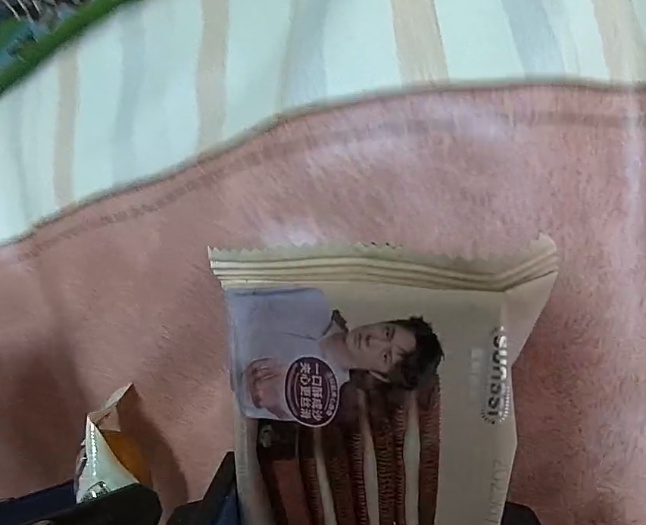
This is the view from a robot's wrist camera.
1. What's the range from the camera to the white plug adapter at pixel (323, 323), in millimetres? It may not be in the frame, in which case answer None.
None
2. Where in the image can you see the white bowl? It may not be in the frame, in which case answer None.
None
